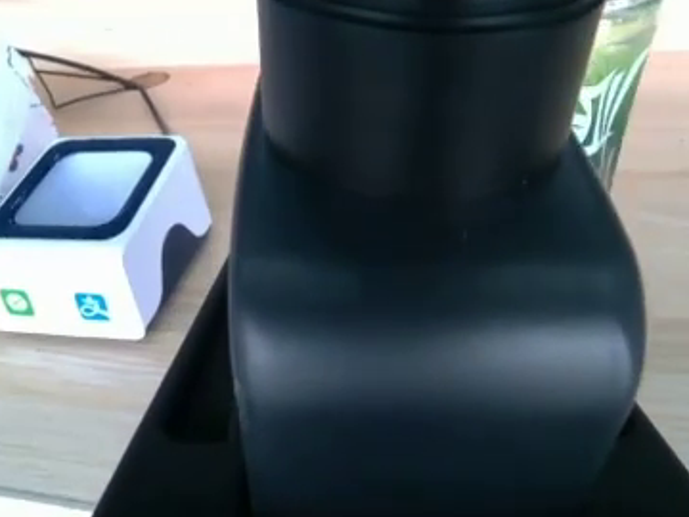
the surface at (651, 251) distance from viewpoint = 347 millimetres
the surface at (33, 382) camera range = 319 millimetres
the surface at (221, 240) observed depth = 401 millimetres
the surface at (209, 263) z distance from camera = 378 millimetres
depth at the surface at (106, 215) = 332 millimetres
